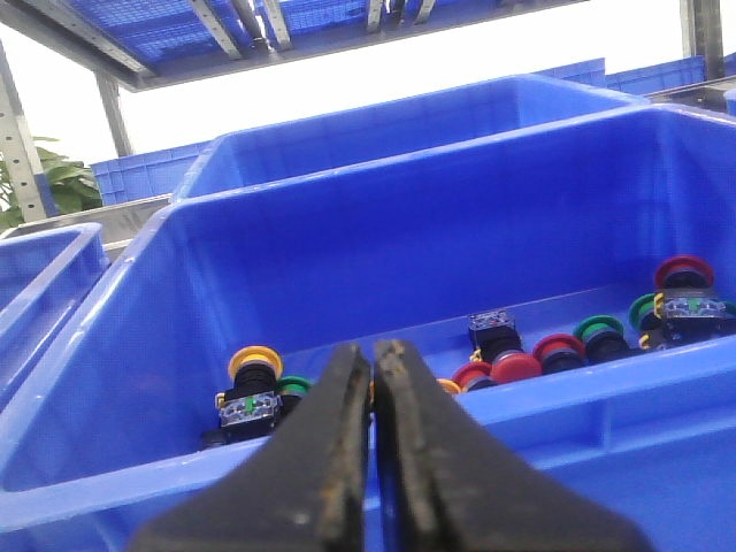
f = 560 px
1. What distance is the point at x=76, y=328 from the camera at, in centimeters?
Somewhere near 28.3cm.
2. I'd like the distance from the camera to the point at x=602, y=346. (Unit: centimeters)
Looks like 40.4cm.
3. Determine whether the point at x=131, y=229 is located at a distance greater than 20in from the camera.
Yes
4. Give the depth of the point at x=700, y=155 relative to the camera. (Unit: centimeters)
The point at x=700, y=155 sits about 42.0cm away.
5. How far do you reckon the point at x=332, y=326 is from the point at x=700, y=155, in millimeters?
About 323mm apart.
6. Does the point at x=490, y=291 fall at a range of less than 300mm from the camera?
No
